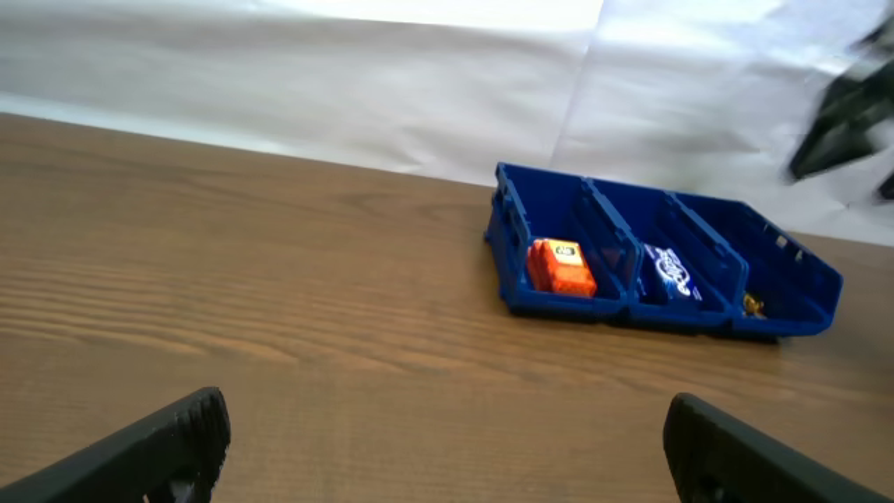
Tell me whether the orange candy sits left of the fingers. No.
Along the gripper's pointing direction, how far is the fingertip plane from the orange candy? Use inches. It's 10.8 in.
